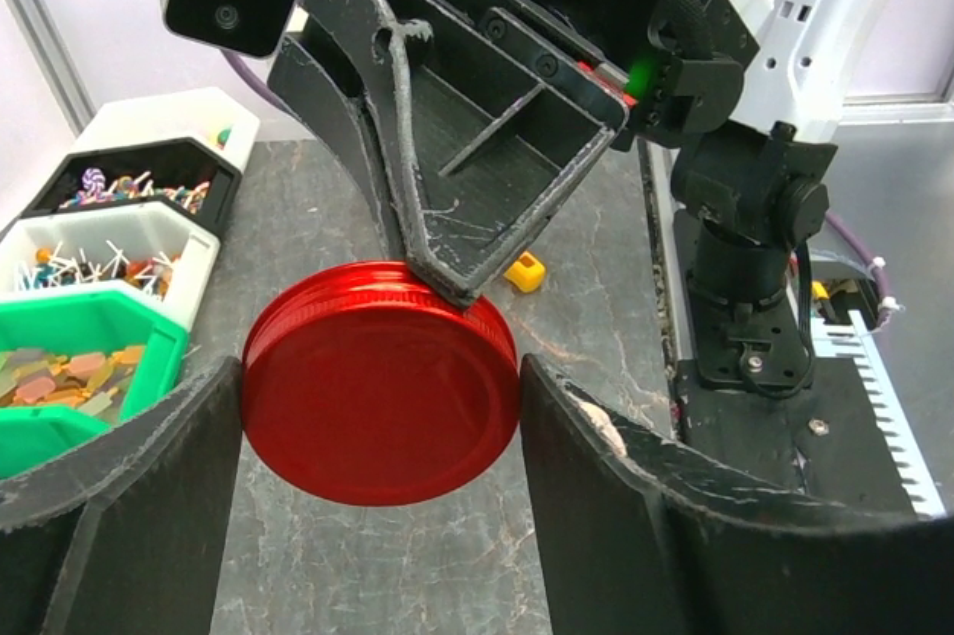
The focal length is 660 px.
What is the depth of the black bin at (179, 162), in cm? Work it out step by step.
Physical size ≈ 19.4 cm
Opposite edges: (57, 172), (237, 191)
Size in pixels = √((237 - 57)² + (191 - 172)²) = 181 px
Depth = focal length · physical size / size in pixels = 660 · 19.4 / 181 = 70.7 cm
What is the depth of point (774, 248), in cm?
43.9
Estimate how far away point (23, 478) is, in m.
0.08
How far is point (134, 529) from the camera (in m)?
0.08
